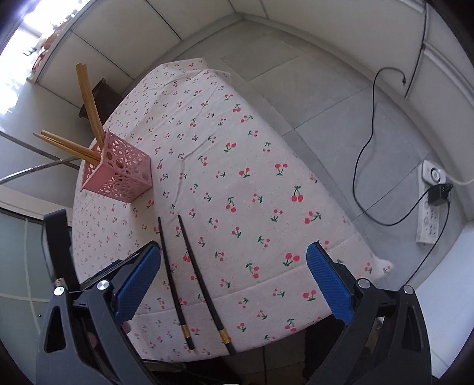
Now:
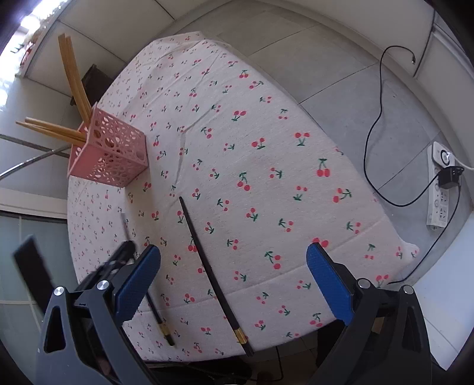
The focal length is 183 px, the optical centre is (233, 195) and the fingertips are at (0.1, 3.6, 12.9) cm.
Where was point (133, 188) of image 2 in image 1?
[138, 204]
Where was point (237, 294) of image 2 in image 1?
[222, 299]
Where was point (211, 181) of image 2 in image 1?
[205, 203]
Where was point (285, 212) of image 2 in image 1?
[263, 230]
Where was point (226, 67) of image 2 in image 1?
[222, 100]
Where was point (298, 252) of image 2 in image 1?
[273, 264]
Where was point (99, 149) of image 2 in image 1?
[111, 169]
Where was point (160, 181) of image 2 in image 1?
[162, 200]
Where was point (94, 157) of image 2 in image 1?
[106, 176]
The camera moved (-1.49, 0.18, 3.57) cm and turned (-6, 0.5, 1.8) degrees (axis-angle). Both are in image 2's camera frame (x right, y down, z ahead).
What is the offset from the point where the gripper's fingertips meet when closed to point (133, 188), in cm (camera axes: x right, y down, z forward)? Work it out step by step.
Same point in image 1: (138, 204)
Lens distortion: too large to triangulate
Depth by eye ~ 24.4 cm
Right of the camera ~ -15.0 cm
Down from the camera ~ -1.1 cm
Offset = (right, down, depth) - fingertips = (-15.0, -1.1, 24.4) - (0.1, 3.6, 12.9) = (-15.1, -4.7, 11.5) cm
Between the fingers? no
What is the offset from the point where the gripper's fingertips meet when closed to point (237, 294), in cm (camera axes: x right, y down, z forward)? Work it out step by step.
Same point in image 1: (222, 299)
Lens distortion: too large to triangulate
Depth by eye ~ 16.3 cm
Right of the camera ~ 0.4 cm
Down from the camera ~ 9.8 cm
Offset = (right, down, depth) - fingertips = (0.4, 9.8, 16.3) - (0.1, 3.6, 12.9) = (0.3, 6.2, 3.4) cm
Between the fingers? no
